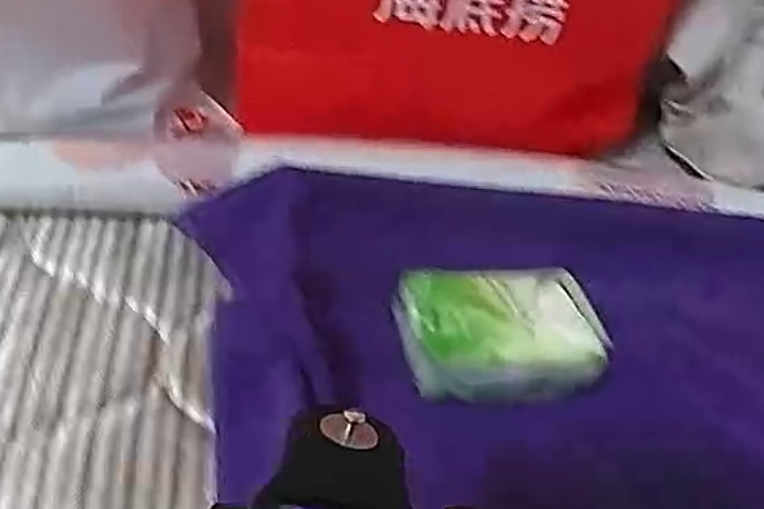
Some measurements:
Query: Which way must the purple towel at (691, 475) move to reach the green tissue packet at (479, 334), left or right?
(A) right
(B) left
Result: B
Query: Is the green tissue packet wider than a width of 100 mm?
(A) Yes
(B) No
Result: B
